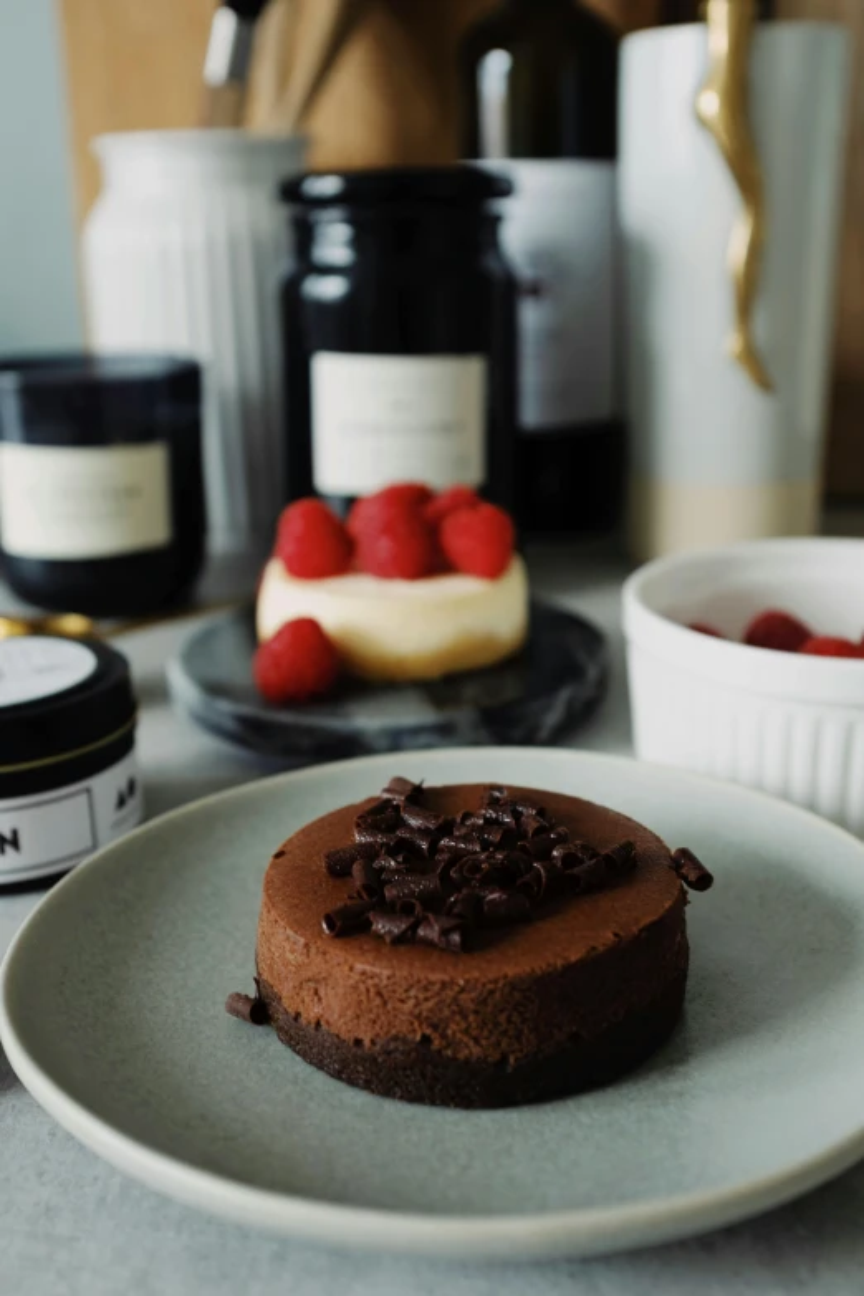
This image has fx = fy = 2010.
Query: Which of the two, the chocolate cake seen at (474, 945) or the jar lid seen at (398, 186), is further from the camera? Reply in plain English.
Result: The jar lid is farther.
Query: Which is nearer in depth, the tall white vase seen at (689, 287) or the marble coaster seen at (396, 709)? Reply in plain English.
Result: The marble coaster, I think.
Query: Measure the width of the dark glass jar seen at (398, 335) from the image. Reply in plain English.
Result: About 7.9 centimeters across.
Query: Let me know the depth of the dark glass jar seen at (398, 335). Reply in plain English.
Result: About 69.3 centimeters.
